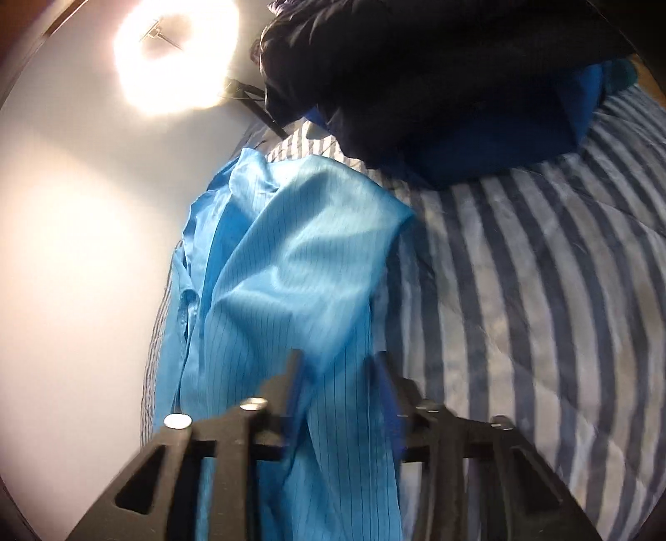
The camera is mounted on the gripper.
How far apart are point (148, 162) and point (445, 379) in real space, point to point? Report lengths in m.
0.910
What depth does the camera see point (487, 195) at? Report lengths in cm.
12.4
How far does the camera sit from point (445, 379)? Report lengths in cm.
10.7
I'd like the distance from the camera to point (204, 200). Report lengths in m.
0.474
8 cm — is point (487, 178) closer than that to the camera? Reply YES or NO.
NO
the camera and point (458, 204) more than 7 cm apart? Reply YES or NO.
YES
